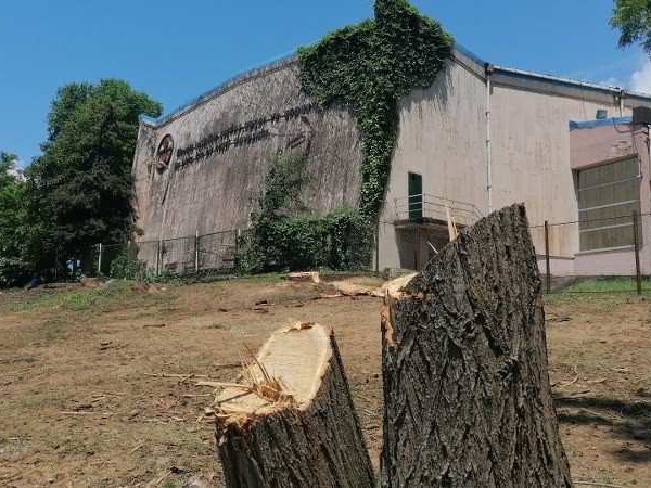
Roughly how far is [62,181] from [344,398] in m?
28.2

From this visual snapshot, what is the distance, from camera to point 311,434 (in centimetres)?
300

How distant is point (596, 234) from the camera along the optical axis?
76.6ft

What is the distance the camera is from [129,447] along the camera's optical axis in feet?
16.7

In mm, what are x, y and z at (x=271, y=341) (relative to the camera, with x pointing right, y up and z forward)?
(-296, -533, 3492)

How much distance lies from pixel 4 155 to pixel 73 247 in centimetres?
2221

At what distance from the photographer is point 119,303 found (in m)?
15.2

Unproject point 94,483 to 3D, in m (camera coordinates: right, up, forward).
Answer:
(-1.64, -1.70, 4.45)

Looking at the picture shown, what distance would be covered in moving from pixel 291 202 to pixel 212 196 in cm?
553

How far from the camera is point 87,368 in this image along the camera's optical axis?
8.32m

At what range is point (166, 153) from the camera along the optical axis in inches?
1177

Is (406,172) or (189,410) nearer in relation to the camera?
(189,410)

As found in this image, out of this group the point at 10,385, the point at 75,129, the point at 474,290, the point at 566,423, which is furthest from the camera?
the point at 75,129

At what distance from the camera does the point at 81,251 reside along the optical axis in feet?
93.8

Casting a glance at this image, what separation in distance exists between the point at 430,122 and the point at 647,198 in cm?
753

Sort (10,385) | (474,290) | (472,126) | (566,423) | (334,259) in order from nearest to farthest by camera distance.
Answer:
1. (474,290)
2. (566,423)
3. (10,385)
4. (334,259)
5. (472,126)

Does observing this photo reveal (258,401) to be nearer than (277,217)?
Yes

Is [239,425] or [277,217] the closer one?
[239,425]

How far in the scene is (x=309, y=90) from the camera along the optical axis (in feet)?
74.1

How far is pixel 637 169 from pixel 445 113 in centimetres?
666

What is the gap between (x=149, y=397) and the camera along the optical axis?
658 centimetres

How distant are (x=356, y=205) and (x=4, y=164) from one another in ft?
117

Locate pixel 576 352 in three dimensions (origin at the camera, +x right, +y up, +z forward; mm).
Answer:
(3126, -1361, 8195)
